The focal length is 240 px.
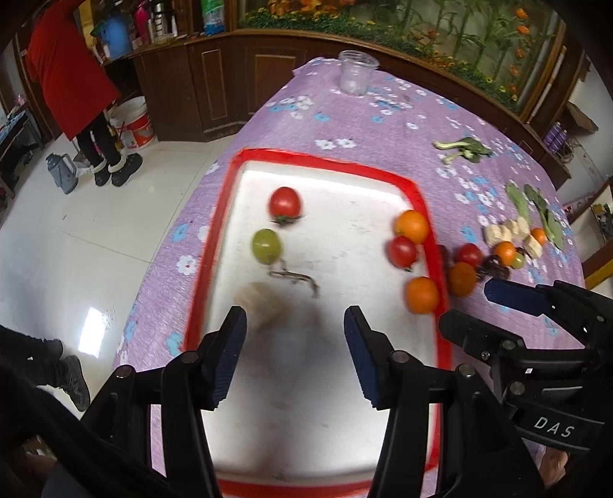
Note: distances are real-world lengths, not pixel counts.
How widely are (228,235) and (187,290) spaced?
0.202 feet

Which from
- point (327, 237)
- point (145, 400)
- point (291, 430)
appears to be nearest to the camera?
point (145, 400)

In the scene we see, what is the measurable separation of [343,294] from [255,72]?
54.61 inches

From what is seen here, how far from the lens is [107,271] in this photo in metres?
0.954

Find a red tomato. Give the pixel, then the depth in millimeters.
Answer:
(284, 202), 197 millimeters

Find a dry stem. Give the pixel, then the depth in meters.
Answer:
(294,276), 0.197 meters

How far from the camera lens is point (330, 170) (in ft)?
0.792

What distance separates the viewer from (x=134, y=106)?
45.59 inches

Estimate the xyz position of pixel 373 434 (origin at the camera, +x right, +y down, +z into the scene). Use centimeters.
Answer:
(6.5, 15.0, 14.1)

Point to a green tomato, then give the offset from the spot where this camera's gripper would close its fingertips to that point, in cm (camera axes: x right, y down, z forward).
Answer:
(266, 245), offset (-2.2, -3.9, 5.2)

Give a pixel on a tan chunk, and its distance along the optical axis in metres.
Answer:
[260,303], 0.161 metres

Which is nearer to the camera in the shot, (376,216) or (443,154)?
(376,216)

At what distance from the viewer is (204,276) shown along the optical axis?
0.165m

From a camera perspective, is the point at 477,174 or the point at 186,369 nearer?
the point at 186,369

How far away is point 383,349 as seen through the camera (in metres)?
0.081

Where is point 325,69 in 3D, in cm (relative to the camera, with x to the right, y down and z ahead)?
(7.5, -43.4, 43.8)

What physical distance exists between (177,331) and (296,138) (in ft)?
0.888

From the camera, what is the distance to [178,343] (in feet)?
0.540

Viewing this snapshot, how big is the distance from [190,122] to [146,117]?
391mm

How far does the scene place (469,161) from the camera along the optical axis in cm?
33.3

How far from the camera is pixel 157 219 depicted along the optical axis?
111.6 cm
